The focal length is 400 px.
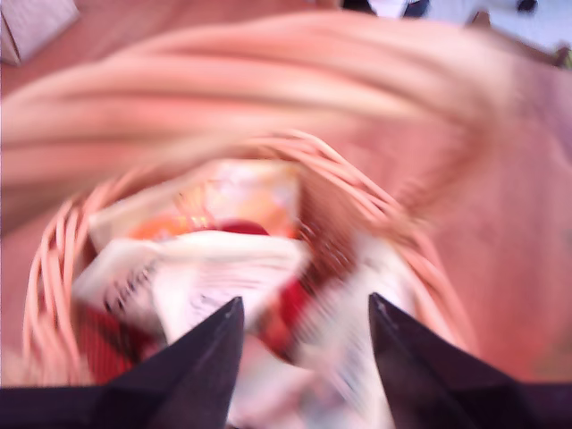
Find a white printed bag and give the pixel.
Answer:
(211, 273)

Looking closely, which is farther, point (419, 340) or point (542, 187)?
point (542, 187)

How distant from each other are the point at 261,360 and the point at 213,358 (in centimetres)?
11.7

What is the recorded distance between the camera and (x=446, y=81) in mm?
458

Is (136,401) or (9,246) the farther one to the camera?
(9,246)

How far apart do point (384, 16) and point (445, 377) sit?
51.6cm

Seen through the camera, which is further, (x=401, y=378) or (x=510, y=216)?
(x=510, y=216)

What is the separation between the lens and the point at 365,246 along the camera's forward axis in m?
0.246

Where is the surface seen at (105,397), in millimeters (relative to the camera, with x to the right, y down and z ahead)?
(-26, 25, 57)

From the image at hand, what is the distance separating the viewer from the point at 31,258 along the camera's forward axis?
329 millimetres

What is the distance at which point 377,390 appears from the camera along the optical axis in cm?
20.2

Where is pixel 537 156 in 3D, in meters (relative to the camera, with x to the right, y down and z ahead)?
(0.250, -0.064, 0.414)

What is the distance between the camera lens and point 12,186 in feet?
1.182

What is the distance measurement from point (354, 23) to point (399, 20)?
5.9 cm

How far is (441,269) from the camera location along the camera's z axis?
346 millimetres

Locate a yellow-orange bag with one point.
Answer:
(245, 200)

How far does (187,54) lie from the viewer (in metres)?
0.451

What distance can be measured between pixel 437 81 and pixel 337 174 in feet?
0.876

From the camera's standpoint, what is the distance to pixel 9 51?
0.435m
